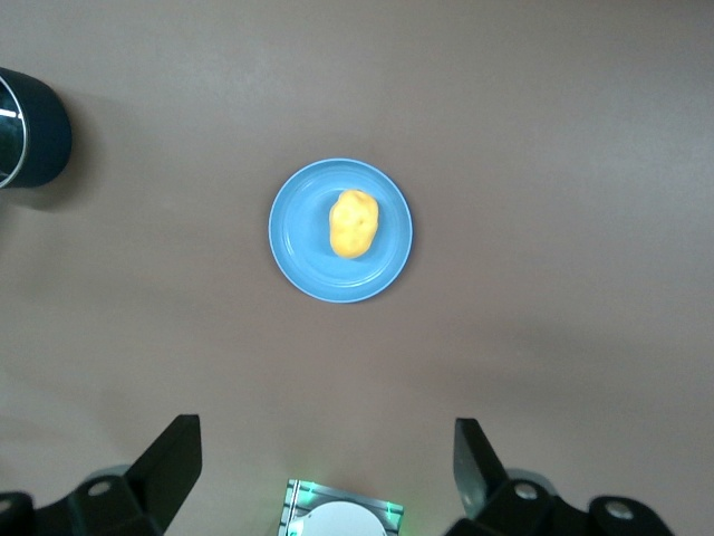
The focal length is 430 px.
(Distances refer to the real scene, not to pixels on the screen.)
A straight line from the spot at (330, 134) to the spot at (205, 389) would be 17.4 inches long.
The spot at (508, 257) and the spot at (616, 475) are 15.3 inches apart.
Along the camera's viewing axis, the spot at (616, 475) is 26.0 inches out.
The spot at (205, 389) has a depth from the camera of 27.3 inches.
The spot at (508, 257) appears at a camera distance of 23.8 inches.
